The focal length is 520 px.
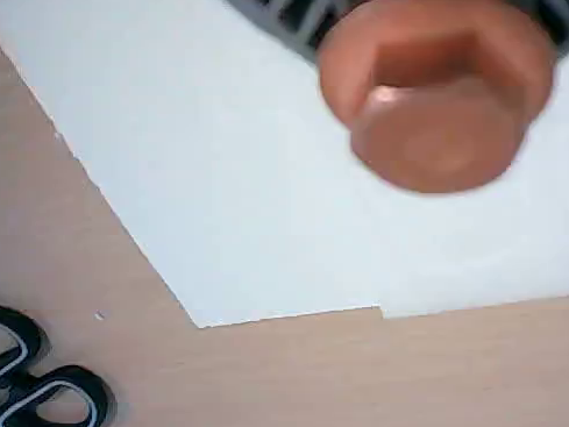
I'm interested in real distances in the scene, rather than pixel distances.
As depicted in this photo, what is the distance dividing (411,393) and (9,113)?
22.0cm

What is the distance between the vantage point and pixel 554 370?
25.4 centimetres

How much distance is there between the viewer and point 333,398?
26.6 cm

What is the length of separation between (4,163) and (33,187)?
15 mm

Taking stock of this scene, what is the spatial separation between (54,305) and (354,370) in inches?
5.78

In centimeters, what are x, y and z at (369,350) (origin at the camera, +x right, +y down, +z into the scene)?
(4.1, 6.6, 25.6)

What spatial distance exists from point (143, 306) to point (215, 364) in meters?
0.046

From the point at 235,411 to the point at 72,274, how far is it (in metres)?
0.105

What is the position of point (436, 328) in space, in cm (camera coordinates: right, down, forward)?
(7.2, 5.4, 24.7)

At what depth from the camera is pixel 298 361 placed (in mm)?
259

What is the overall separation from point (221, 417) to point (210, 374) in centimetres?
2.5

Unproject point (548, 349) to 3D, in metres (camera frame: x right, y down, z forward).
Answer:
(0.126, 0.065, 0.250)

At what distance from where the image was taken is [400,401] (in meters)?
0.266

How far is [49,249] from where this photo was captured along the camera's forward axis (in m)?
0.242

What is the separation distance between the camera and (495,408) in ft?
0.863

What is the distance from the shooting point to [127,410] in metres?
0.268

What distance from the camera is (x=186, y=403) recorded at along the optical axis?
0.267 m

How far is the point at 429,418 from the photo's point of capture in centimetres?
26.8
